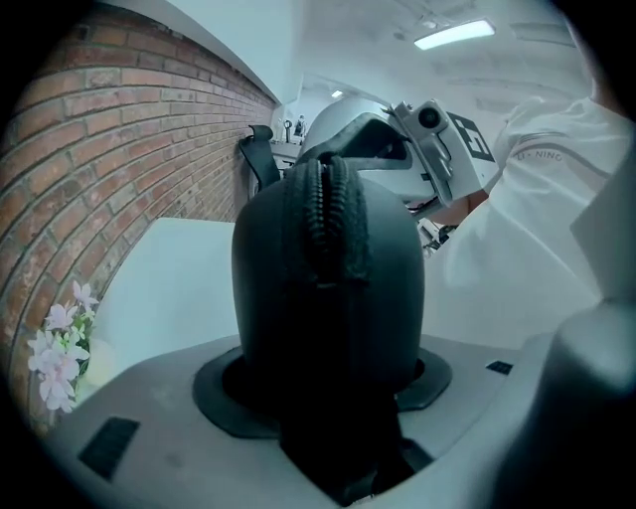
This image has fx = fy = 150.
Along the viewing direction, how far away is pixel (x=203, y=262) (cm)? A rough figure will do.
36
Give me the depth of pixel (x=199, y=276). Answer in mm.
332
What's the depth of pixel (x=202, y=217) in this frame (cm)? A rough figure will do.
77
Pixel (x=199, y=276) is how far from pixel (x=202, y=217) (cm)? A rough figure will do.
66
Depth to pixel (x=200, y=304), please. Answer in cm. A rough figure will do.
29
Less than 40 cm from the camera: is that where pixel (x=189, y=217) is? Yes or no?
no
